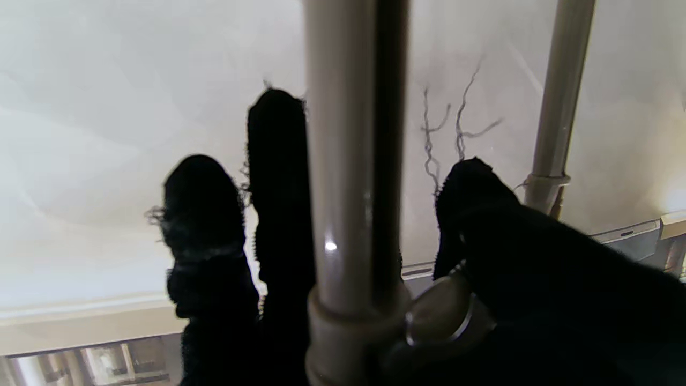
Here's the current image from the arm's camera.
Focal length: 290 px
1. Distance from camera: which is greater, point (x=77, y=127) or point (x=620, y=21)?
Point (x=620, y=21), it's more distant.
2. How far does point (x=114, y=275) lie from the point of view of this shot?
Approximately 24.5 centimeters.
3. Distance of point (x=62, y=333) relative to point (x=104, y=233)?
That's roughly 9.8 centimeters.
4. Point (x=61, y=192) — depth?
Around 22.1 centimeters.
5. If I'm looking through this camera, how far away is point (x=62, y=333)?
Around 24.5 centimeters.
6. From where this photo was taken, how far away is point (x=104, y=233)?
Roughly 23.5 centimeters from the viewpoint.
